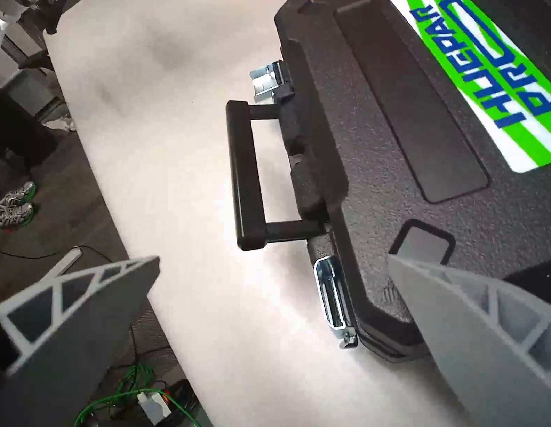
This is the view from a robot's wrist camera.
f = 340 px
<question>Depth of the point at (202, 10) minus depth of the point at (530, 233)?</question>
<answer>38.5 centimeters</answer>
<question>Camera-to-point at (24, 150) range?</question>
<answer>203.1 centimeters</answer>
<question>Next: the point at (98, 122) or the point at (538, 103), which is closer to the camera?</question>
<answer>the point at (538, 103)</answer>
